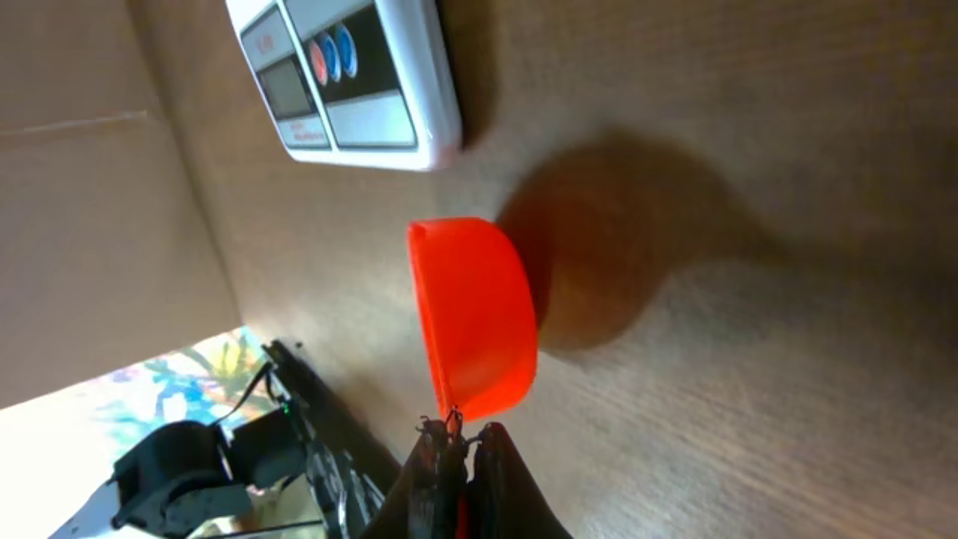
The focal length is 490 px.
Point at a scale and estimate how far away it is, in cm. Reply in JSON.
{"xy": [348, 62], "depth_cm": 15.5}
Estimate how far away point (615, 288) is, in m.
0.119
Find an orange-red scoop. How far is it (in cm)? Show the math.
Location: (476, 313)
Edges: (459, 219), (496, 412)
Apparent span = sqrt((496 - 459)^2 + (412 - 219)^2) = 197 px
Actual span: about 5.1 cm
Distance = focal length * actual span / apparent span = 490 * 5.1 / 197 = 12.7 cm
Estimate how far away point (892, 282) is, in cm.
7.3
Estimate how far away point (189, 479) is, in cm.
38.6
